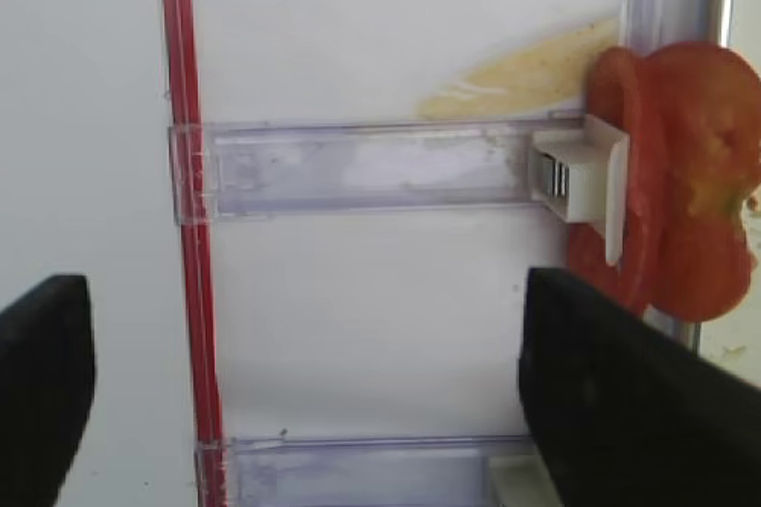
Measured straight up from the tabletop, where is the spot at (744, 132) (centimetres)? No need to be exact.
5 cm
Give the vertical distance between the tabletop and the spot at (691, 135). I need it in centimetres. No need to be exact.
4 cm
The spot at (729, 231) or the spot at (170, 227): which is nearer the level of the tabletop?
the spot at (170, 227)
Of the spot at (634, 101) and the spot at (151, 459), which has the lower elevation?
the spot at (151, 459)
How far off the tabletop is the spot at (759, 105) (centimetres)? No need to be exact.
5 cm
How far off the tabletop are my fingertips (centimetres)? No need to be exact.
16 cm
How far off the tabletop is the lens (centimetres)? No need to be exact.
27 cm
